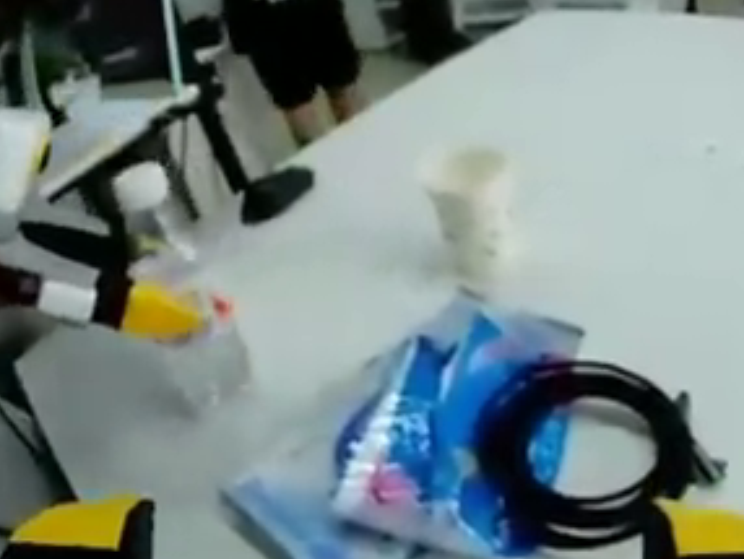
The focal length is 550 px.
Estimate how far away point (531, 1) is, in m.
2.42
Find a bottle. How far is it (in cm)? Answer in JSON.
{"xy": [186, 336], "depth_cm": 31.3}
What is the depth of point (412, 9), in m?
3.13
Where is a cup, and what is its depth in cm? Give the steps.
Location: (472, 211)
Endpoints: (458, 152), (500, 272)
Size in pixels = √((500 − 458)² + (272 − 152)²) = 127 px
Real size ≈ 9.8 cm
Depth = focal length × real size ÷ size in pixels = 550 × 9.8 ÷ 127 = 42.4 cm
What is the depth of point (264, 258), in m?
0.54
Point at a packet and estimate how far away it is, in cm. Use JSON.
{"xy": [394, 456], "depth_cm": 27.8}
